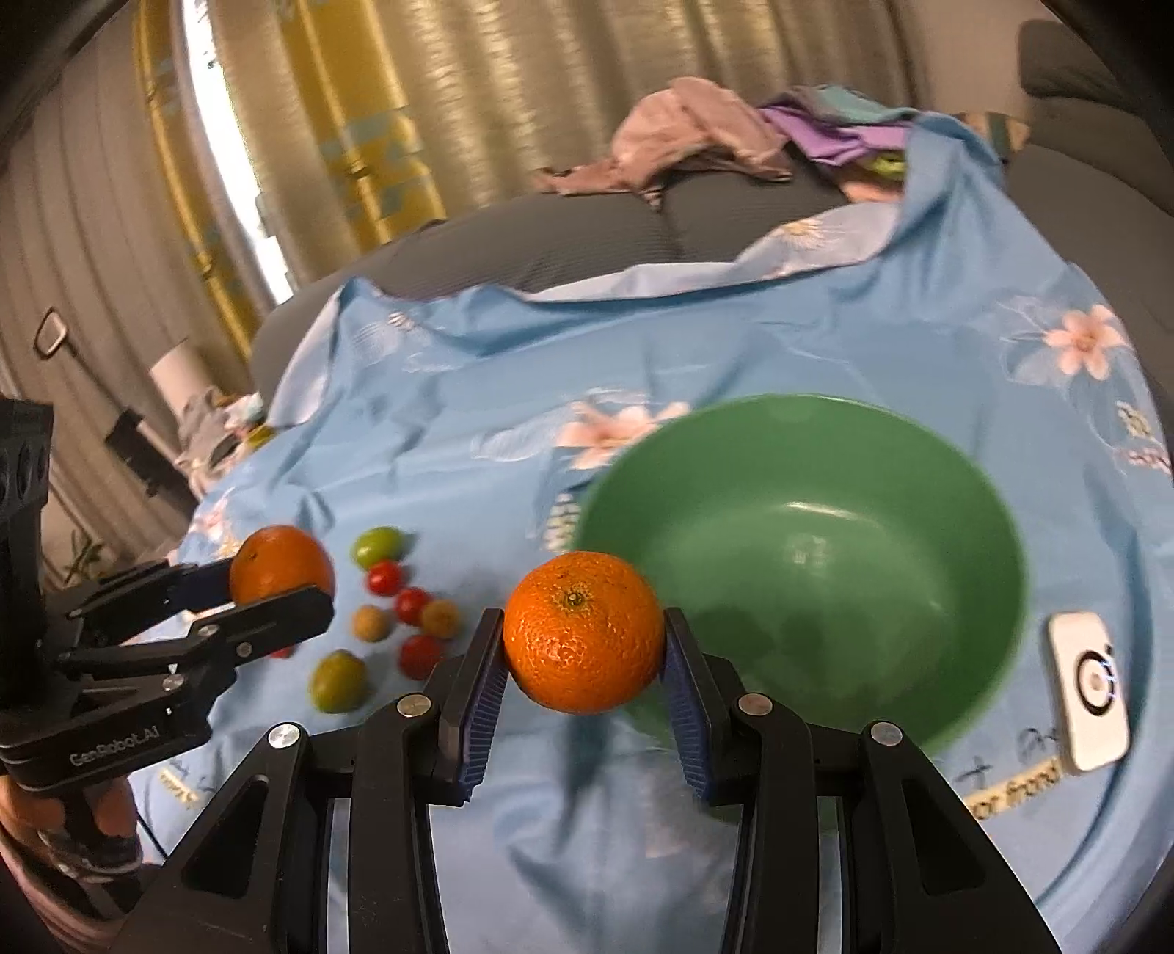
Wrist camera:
(1) What does the orange fruit at (585, 624) measure across? Tell me briefly.
Solution: I'd estimate 4 cm.
(2) How far from the camera would you say the orange fruit at (585, 624) is? Tell me briefly.
Solution: Roughly 10 cm from the viewpoint.
(3) Say how far the green bowl at (829, 548) is from the green fruit at (340, 687). Tell me briefly.
Solution: That's roughly 30 cm.
(4) Which sits closer to the camera, the red tomato at (409, 604) or the green bowl, in this frame? Tell me briefly.
Solution: The green bowl is in front.
